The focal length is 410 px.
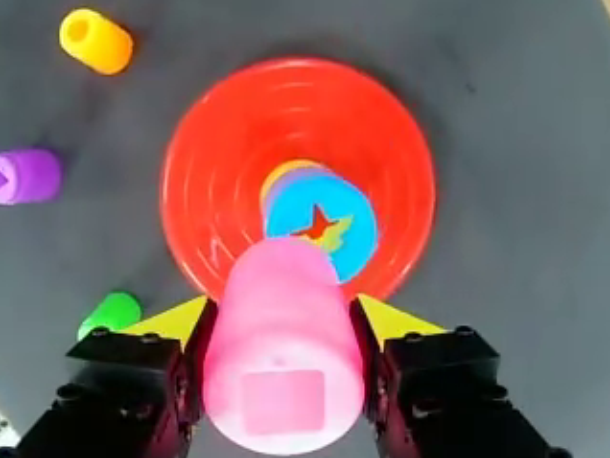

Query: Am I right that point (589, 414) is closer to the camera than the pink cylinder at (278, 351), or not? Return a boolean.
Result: False
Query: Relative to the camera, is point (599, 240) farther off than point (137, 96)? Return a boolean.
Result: True
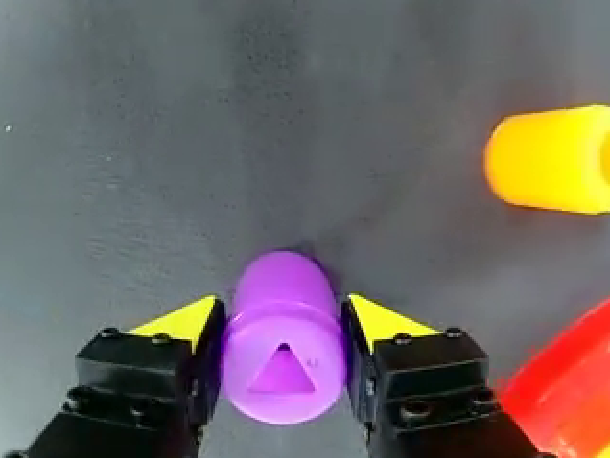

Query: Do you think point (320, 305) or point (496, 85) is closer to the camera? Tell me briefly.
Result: Point (320, 305) is closer to the camera.
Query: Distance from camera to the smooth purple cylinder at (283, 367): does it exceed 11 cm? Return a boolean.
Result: False
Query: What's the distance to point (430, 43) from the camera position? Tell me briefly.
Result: Its depth is about 12.0 cm.
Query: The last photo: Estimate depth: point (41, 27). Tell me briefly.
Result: Somewhere near 12.7 cm.
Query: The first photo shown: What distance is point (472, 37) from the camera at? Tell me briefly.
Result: Estimated at 24.0 cm.
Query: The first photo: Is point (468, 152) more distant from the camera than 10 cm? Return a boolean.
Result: True
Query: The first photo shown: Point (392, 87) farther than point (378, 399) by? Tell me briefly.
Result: Something like 15.8 cm.
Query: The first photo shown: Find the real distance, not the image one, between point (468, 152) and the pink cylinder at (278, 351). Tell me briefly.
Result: About 22.0 cm apart.
